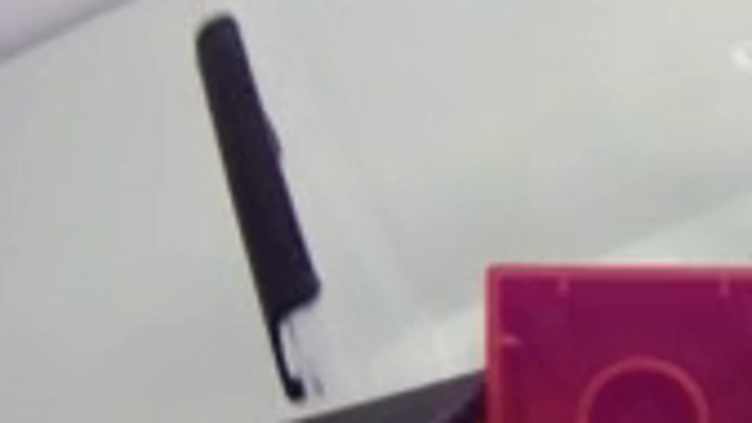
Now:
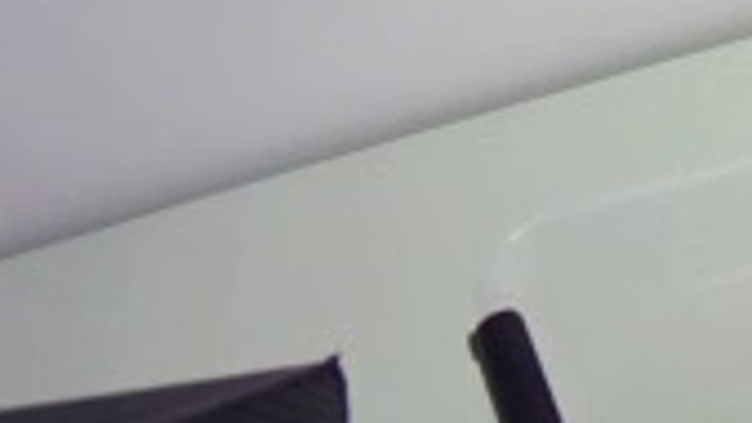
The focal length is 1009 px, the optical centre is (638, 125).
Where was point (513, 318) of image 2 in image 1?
[229, 23]
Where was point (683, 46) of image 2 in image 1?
out of view
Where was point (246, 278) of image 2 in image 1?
[71, 113]
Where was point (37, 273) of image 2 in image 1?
out of view
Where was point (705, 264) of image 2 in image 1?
out of view
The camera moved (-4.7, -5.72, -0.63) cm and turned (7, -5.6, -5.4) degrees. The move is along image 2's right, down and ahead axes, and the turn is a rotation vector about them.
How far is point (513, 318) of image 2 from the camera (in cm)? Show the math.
Match in image 1: (229, 23)
Lens distortion: too large to triangulate
Depth: about 26.6 cm
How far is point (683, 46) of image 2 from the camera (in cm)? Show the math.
Match in image 1: out of view, so can't triangulate
Depth: about 70.3 cm
